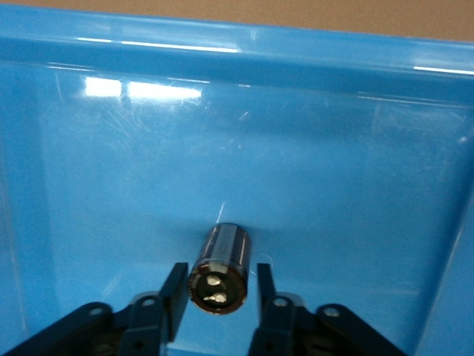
the small black cylindrical capacitor located at 220,268 - width - 0.027 m.
the blue tray located at 311,185 or the small black cylindrical capacitor located at 220,268 nearer camera - The small black cylindrical capacitor.
dist the blue tray located at 311,185 to the small black cylindrical capacitor located at 220,268 - 0.073 m.
